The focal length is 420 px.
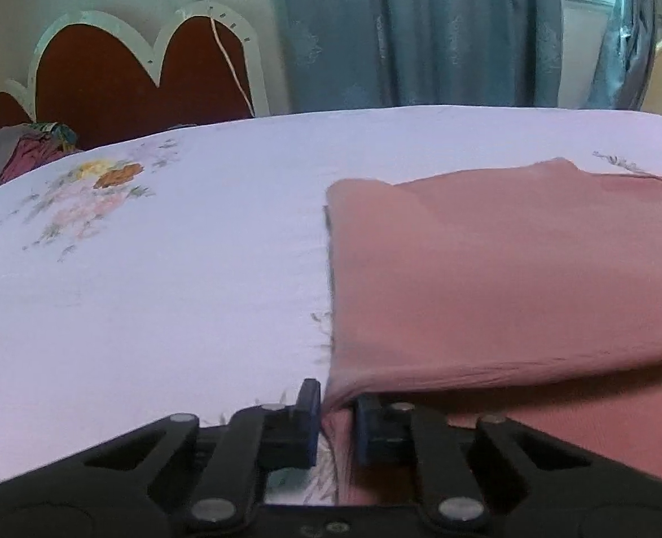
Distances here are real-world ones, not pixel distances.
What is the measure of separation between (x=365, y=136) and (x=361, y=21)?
89.4cm

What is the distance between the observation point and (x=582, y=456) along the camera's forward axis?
0.230 ft

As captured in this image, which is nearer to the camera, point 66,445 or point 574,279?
point 66,445

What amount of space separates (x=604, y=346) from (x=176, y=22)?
1459mm

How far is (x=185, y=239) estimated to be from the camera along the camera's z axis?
0.900 ft

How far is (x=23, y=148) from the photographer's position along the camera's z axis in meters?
1.08

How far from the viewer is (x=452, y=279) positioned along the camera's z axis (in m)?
0.18

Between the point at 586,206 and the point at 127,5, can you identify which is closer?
the point at 586,206

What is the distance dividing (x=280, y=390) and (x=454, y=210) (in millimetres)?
149

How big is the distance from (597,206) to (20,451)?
0.35 m

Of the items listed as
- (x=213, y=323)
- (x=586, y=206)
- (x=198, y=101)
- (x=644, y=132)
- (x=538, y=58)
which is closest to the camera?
(x=213, y=323)

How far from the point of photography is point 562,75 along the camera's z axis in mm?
1119

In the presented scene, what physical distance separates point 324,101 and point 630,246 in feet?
3.85

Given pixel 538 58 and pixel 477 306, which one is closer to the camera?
pixel 477 306

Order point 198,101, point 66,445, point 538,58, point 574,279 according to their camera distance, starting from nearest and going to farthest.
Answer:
point 66,445 → point 574,279 → point 538,58 → point 198,101

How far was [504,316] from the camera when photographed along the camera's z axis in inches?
6.34

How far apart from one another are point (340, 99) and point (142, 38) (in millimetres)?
732

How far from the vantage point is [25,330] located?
0.21 metres

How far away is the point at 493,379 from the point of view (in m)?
0.13

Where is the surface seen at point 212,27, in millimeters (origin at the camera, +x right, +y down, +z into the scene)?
(-384, -782, 1148)

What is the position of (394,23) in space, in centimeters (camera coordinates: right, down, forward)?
(18.2, -72.5, 107.2)

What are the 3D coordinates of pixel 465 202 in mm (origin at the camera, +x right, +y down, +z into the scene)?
(83, -41, 248)

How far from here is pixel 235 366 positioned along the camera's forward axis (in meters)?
0.17
